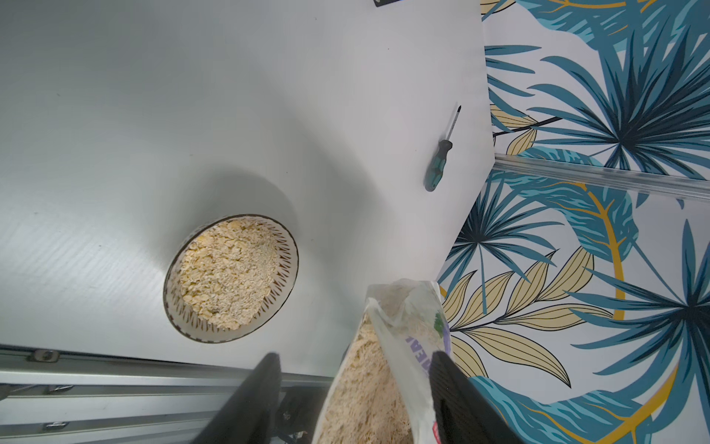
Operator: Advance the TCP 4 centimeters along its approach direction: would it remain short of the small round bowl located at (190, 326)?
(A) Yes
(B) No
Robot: (A)
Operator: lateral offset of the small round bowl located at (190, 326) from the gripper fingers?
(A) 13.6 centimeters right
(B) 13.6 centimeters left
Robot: (B)
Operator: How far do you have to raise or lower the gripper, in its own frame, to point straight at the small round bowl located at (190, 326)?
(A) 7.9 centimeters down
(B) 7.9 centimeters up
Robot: (A)
